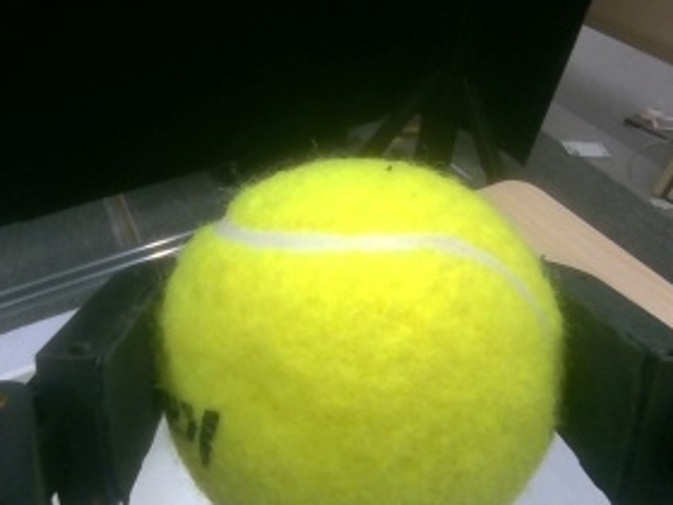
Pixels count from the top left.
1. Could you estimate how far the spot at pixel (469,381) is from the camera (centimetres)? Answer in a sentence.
The spot at pixel (469,381) sits 7.2 cm from the camera.
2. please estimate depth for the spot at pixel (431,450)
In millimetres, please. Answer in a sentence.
Seen from the camera, the spot at pixel (431,450) lies at a depth of 71 mm.
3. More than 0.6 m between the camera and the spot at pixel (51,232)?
yes
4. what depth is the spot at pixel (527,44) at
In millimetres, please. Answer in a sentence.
The distance from the camera to the spot at pixel (527,44) is 1201 mm.
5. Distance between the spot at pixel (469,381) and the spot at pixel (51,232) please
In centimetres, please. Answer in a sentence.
The distance from the spot at pixel (469,381) to the spot at pixel (51,232) is 144.4 cm.
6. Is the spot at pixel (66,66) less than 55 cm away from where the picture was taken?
no
